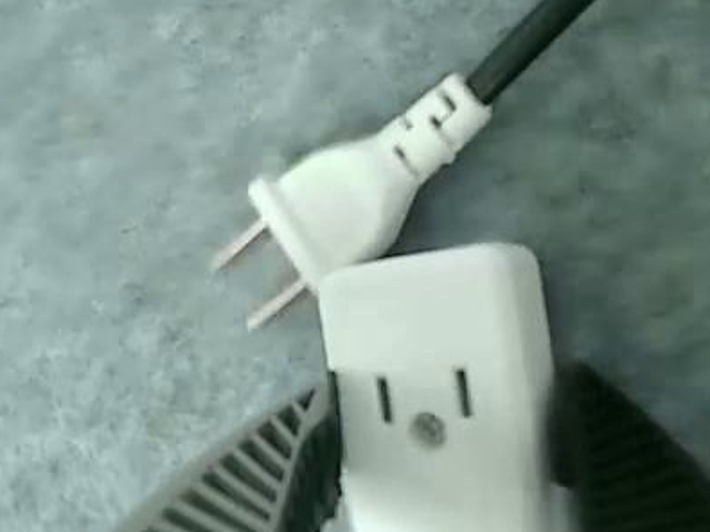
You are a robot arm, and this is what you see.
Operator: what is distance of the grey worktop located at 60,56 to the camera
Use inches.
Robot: 6.6
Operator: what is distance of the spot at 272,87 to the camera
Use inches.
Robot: 5.7
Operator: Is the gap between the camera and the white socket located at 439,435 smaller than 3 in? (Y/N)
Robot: N
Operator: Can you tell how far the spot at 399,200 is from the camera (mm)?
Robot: 125
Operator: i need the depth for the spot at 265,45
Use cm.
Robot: 14.5
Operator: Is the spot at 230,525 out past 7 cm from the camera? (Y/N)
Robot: Y
